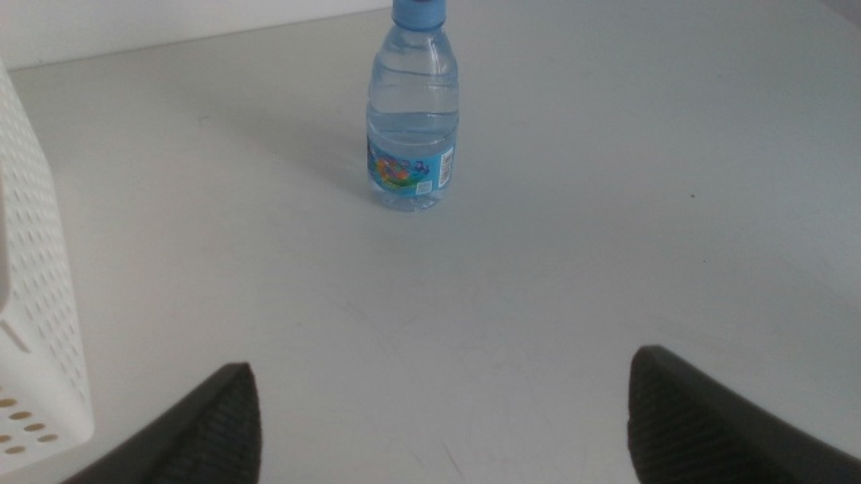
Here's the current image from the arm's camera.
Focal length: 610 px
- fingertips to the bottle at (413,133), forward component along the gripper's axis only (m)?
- ~0.311 m
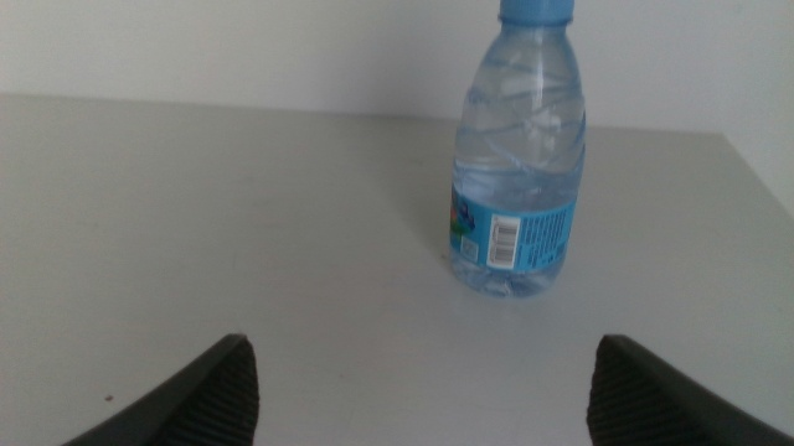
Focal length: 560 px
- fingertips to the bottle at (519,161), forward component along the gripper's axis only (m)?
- ~0.167 m
